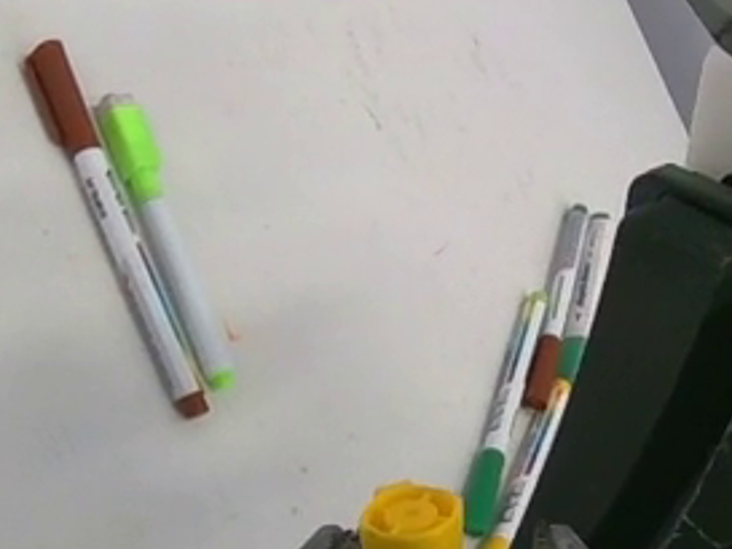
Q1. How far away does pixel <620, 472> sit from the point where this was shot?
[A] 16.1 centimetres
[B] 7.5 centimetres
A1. A

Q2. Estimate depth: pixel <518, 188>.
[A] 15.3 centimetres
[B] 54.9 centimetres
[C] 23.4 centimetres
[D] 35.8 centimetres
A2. B

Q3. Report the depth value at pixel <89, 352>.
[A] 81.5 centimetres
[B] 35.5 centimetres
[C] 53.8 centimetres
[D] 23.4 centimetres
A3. B

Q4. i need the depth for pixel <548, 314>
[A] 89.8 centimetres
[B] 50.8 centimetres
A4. B

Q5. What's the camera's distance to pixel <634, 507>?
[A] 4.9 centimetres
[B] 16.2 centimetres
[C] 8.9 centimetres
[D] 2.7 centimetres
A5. B

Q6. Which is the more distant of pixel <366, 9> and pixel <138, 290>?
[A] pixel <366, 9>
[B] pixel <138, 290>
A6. A

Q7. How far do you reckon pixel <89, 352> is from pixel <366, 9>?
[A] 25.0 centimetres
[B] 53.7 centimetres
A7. A

